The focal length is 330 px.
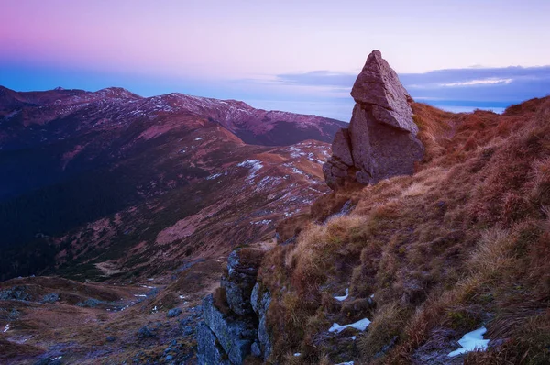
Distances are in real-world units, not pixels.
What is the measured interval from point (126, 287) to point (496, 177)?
6208 cm

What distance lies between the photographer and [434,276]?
834 centimetres

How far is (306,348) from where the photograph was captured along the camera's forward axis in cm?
905

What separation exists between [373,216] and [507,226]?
4.99 meters

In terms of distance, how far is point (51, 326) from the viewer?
3759 centimetres

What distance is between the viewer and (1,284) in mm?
51344

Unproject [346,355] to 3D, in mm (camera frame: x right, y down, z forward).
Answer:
(1754, 4211, 8070)

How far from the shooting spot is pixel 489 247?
784 centimetres

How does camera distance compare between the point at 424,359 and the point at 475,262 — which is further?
the point at 475,262

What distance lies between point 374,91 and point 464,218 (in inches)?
637

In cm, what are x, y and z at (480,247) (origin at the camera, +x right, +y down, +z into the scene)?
(501, 157, 807)

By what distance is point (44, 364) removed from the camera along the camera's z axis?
26.3m

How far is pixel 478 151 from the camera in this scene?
14.3m

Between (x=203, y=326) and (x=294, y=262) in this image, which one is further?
(x=203, y=326)

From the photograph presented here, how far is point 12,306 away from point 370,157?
46398 millimetres

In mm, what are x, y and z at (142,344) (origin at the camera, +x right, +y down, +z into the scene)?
(-11193, 13671, 27984)

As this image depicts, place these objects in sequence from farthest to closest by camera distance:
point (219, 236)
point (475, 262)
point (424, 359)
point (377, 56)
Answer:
1. point (219, 236)
2. point (377, 56)
3. point (475, 262)
4. point (424, 359)

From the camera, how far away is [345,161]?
2614 centimetres

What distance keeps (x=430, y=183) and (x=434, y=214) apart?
160 inches

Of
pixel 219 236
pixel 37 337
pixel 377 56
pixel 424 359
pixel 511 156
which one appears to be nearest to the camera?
pixel 424 359

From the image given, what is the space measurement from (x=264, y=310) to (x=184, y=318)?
2255 cm

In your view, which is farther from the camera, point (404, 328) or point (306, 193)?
point (306, 193)

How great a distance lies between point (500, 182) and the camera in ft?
33.1
